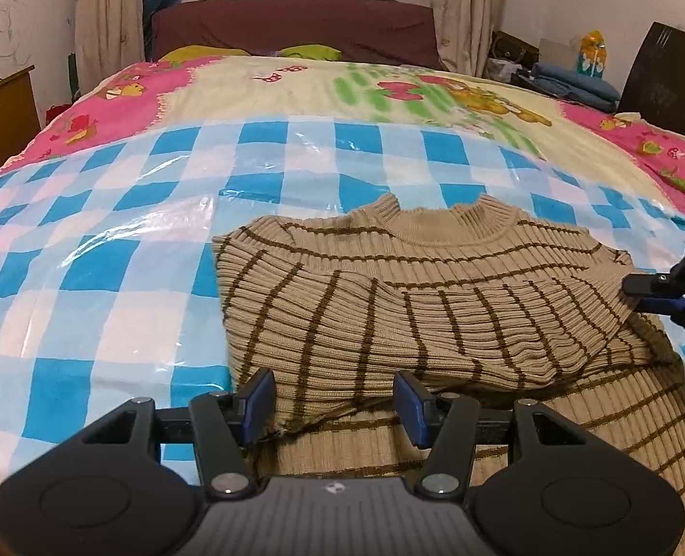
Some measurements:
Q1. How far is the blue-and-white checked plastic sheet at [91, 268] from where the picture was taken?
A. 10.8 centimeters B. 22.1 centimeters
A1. B. 22.1 centimeters

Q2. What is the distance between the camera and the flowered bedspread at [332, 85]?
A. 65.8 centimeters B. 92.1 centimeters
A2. A. 65.8 centimeters

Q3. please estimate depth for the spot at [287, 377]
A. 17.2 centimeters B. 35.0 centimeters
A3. A. 17.2 centimeters

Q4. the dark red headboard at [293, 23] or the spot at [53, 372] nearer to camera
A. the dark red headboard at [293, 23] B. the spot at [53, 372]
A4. B. the spot at [53, 372]

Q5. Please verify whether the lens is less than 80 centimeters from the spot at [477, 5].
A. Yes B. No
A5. B. No

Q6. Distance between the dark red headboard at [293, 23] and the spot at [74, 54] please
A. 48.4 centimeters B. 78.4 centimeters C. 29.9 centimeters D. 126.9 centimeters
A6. D. 126.9 centimeters

